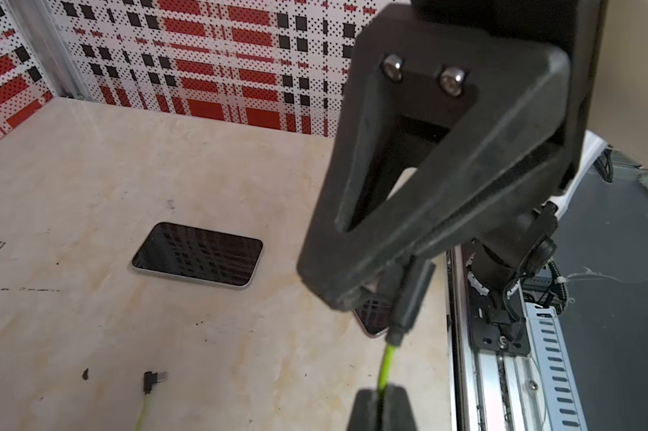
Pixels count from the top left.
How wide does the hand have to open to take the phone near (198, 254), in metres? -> 0.07 m wide.
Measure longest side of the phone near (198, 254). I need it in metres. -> Probably 0.15 m.
